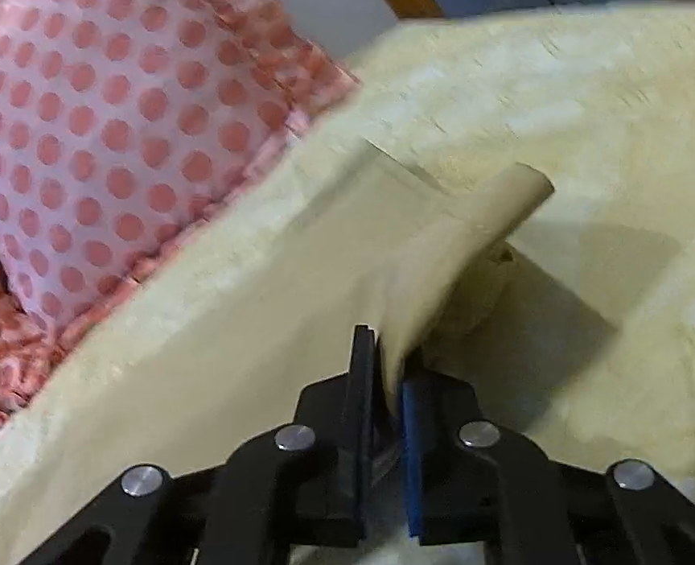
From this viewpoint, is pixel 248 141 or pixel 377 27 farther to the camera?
pixel 377 27

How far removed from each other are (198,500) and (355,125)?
0.307 metres

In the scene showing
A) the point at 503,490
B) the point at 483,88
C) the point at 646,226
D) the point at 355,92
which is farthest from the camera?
the point at 355,92

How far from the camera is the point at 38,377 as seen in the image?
1.447 feet

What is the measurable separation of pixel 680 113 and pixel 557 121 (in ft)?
0.186

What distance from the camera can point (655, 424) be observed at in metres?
0.088

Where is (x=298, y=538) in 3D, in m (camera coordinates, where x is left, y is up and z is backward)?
(0.008, -0.041, -0.071)

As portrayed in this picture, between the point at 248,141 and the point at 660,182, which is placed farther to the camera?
the point at 248,141

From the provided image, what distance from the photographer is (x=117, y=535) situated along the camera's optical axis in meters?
0.060

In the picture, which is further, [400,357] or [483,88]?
[483,88]

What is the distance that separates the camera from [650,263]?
0.372ft

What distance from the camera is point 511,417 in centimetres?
11.5

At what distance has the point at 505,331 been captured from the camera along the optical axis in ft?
0.441

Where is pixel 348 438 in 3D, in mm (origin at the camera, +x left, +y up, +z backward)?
(0, -28, -86)

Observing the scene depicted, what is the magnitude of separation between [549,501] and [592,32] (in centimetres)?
23.6

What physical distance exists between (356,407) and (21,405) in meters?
0.504

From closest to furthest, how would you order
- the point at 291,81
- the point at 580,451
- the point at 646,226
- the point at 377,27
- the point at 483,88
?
the point at 580,451
the point at 646,226
the point at 483,88
the point at 291,81
the point at 377,27

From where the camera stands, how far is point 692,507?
0.056m

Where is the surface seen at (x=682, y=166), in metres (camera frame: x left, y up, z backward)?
(-0.101, 0.033, -0.123)

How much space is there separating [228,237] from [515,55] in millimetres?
225

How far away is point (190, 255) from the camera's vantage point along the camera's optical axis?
37.8 cm

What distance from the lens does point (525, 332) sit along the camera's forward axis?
0.129 m

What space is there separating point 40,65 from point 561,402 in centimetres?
50.3
